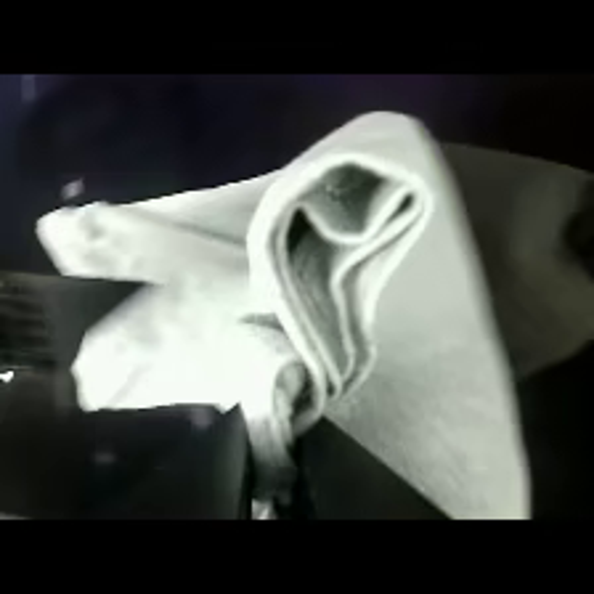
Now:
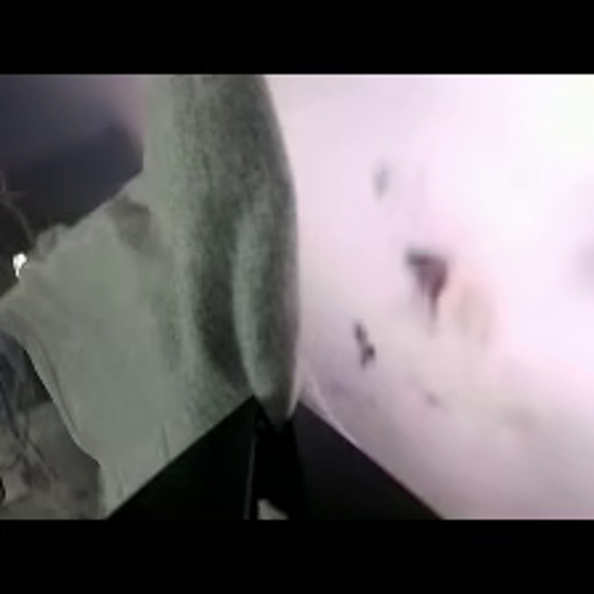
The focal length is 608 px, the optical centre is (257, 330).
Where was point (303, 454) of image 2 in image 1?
on the gripper
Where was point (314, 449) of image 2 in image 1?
on the gripper
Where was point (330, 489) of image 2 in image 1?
on the gripper
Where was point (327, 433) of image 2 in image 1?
on the gripper
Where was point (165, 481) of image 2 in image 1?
on the gripper
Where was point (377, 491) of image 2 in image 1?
on the gripper
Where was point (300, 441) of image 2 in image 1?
on the gripper
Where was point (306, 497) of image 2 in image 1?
on the gripper
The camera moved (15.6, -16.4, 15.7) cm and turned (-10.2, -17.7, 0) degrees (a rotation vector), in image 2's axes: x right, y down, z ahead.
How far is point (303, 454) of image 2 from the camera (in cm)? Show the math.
In image 1: it moves with the camera, so can't triangulate
Depth by eye ≈ 12.3 cm
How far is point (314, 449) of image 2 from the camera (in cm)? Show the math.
In image 1: it moves with the camera, so can't triangulate
Depth by eye ≈ 12.5 cm
